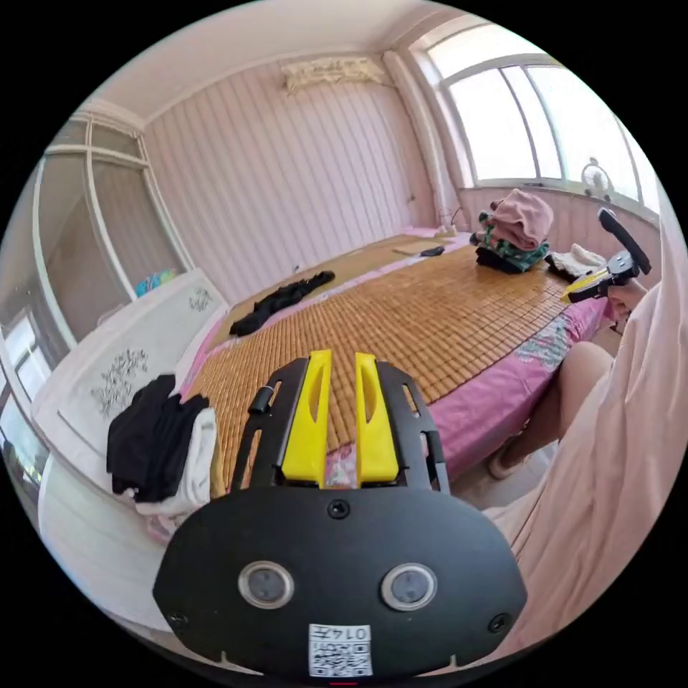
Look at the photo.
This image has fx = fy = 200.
depth of the surface at column 426, row 262
A) 5.3 feet
B) 8.5 feet
C) 3.3 feet
=> C
How much distance separates the camera from the surface at column 448, row 424?
A) 0.6 feet
B) 2.5 feet
C) 1.2 feet
D) 5.4 feet
=> C
Does the surface at column 211, row 261 sit beyond the 3 feet mark from the camera?
A) No
B) Yes
=> B
